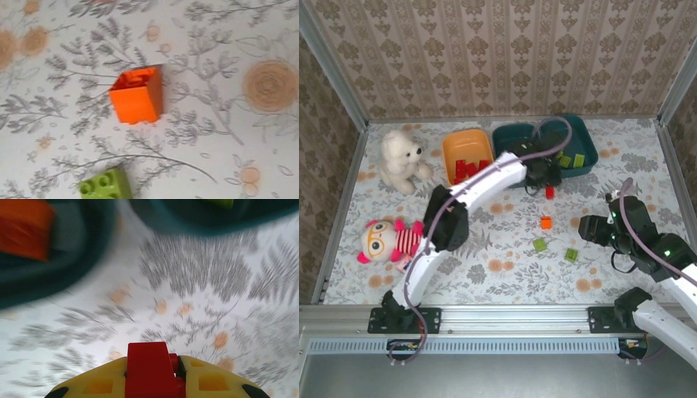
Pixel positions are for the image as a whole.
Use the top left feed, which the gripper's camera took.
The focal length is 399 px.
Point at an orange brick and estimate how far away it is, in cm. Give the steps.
Location: (137, 95)
Edges: (110, 98), (163, 93)
Size in the image = sqrt((163 - 110)**2 + (98 - 93)**2) = 53 px
Physical size ~ 4.0 cm
Distance from the camera = focal length * physical size / size in the image = 399 * 4.0 / 53 = 30.1 cm
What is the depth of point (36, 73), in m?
0.357
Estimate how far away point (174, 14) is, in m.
0.325
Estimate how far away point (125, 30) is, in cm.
33.7
